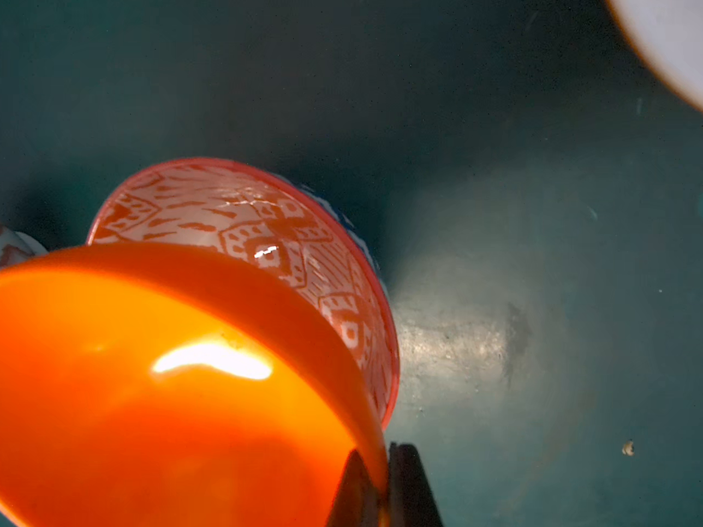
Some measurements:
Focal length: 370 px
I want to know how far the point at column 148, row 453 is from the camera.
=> 12.7 centimeters
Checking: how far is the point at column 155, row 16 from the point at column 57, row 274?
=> 13.2 centimeters
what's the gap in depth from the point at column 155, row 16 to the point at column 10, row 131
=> 4.0 centimeters
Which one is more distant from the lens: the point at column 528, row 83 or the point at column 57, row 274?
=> the point at column 528, row 83
